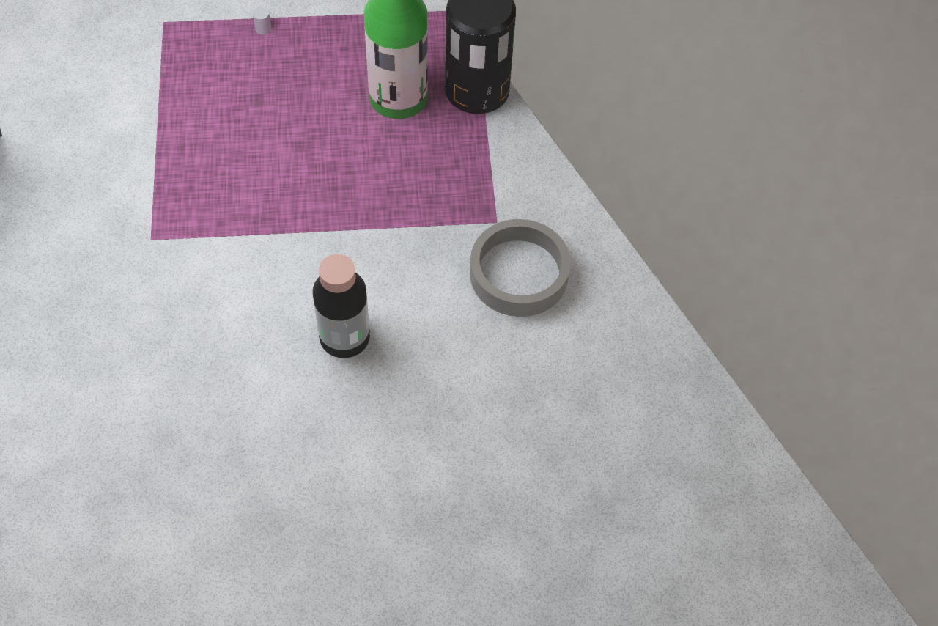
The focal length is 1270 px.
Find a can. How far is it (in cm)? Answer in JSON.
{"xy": [478, 53], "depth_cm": 120.1}
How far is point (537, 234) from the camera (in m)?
1.19
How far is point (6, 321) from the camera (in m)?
1.15
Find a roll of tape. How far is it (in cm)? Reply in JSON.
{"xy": [522, 234], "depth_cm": 119.6}
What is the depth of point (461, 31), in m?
1.18
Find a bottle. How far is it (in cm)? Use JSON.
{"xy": [341, 307], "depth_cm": 106.5}
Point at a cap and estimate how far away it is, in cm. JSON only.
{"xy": [261, 20], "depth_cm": 131.2}
